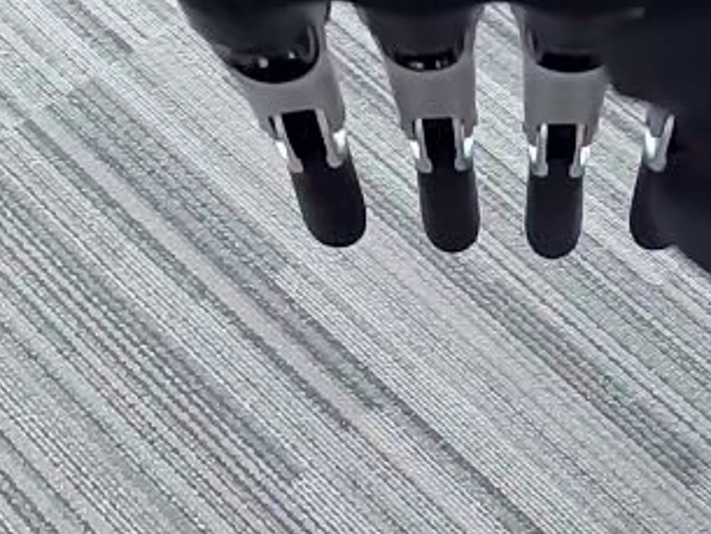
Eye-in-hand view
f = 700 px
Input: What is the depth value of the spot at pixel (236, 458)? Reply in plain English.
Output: Seen from the camera, the spot at pixel (236, 458) lies at a depth of 52.3 centimeters.
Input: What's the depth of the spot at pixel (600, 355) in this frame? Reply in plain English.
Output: Relative to the camera, the spot at pixel (600, 355) sits at a depth of 53.2 centimeters.
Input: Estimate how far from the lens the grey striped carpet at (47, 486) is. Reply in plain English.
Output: The grey striped carpet at (47, 486) is at a depth of 52.6 centimeters.
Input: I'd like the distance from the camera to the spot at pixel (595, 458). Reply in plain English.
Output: The depth of the spot at pixel (595, 458) is 49.2 centimeters.
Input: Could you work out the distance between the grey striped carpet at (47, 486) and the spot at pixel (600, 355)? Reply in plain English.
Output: A string stretched from the grey striped carpet at (47, 486) to the spot at pixel (600, 355) would measure 40.1 centimeters.
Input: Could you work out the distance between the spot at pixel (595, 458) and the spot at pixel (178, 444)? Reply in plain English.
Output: Straight-line distance, the spot at pixel (595, 458) to the spot at pixel (178, 444): 29.9 centimeters.
